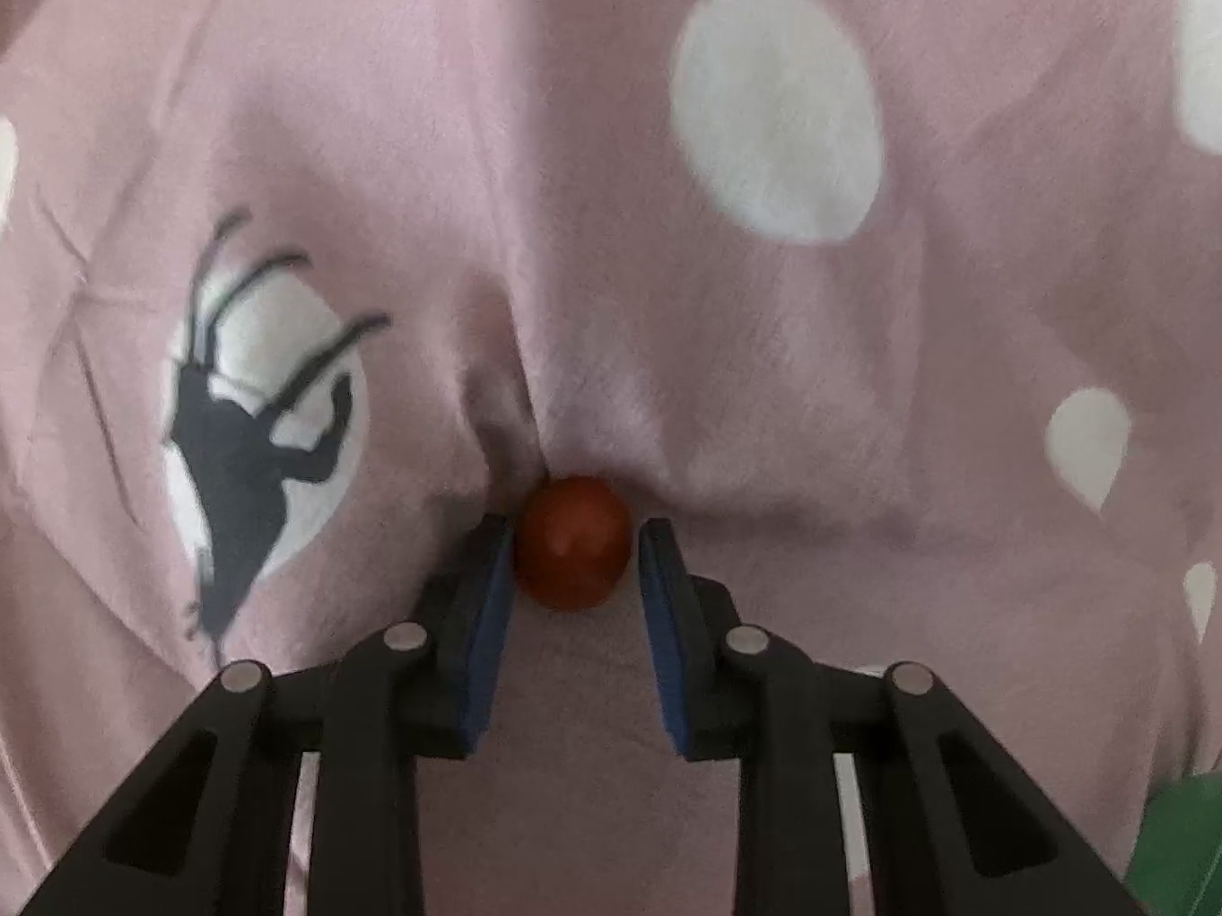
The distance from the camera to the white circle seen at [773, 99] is 10.0 cm.
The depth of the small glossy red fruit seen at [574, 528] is 10.6 cm.
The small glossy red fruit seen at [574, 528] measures 2.3 cm across.
